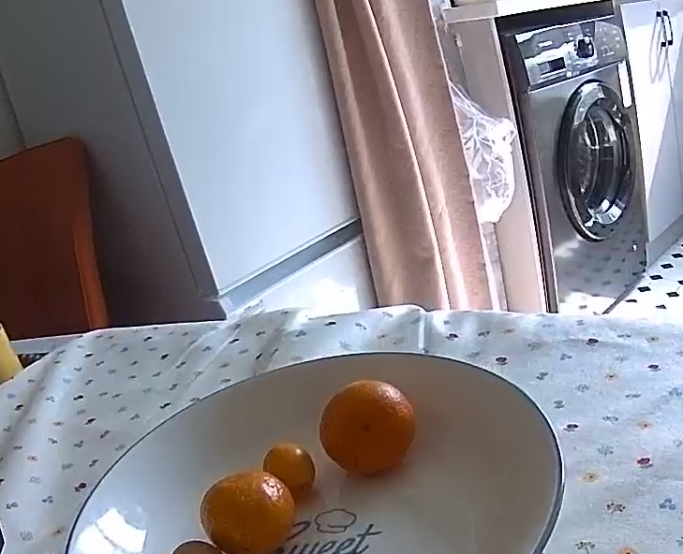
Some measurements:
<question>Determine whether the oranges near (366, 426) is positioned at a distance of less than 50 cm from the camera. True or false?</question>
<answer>true</answer>
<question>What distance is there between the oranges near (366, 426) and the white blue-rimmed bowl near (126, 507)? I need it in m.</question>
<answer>around 0.118 m</answer>
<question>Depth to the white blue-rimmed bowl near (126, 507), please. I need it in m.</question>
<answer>around 0.299 m</answer>
